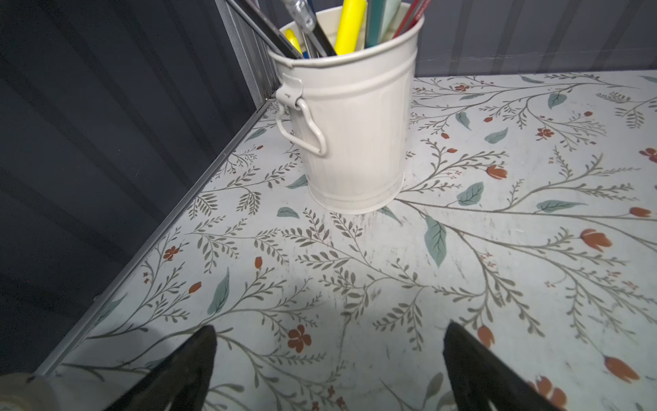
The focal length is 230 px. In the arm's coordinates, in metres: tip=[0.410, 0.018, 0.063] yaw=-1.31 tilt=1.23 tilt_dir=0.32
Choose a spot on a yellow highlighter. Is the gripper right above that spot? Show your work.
Yellow highlighter: pixel (345, 27)
Where the gripper would land: (340, 363)
Gap right in the picture: about 0.021 m
Gap up in the picture: about 0.161 m
Picture right, in the arm's axes = (cos(yaw), sin(yaw)) = (cos(-1.31), sin(-1.31)) = (0.258, -0.966)
Picture up, in the arm's axes = (-sin(yaw), cos(yaw)) = (0.966, 0.258)
Move = gap right * picture right + gap up * picture up = 0.021 * (0.258, -0.966) + 0.161 * (0.966, 0.258) = (0.161, 0.021) m
Goal = tip + move = (0.410, 0.018) + (0.161, 0.021) = (0.571, 0.039) m
Distance to move = sqrt(0.161^2 + 0.021^2) = 0.162 m
Lined up (within 0.02 m)? 0.162 >= 0.02, so no
